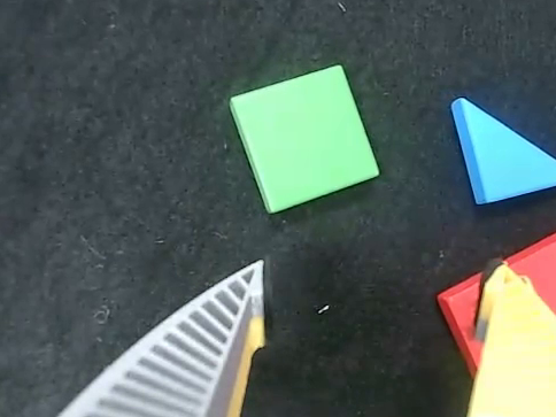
**Question:** how far is it the spot at 373,76 to the small blue triangle at 504,152
I need it in millimeters. Answer in JSON.
**Answer:** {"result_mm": 48}

**Question:** how far is it the large red triangle at 550,268 to the green square at 302,136
I need it in millimeters. Answer in JSON.
**Answer:** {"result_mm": 87}

**Question:** how far is it the spot at 108,403 to the spot at 371,346
I need it in millimeters. Answer in JSON.
**Answer:** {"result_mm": 94}

